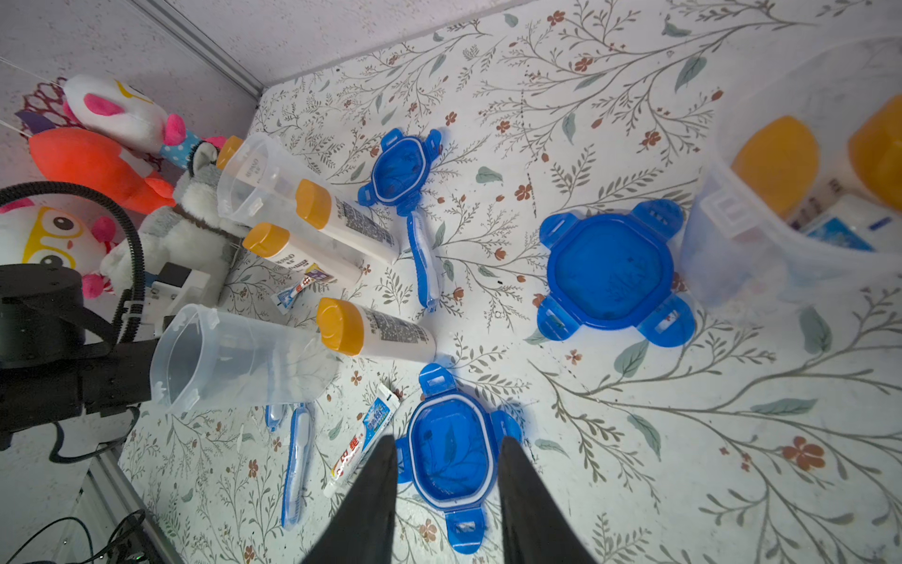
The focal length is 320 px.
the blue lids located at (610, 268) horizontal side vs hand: right
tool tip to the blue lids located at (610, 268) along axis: 16.2 cm
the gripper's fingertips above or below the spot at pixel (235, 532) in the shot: above
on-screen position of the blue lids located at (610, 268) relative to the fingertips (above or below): above
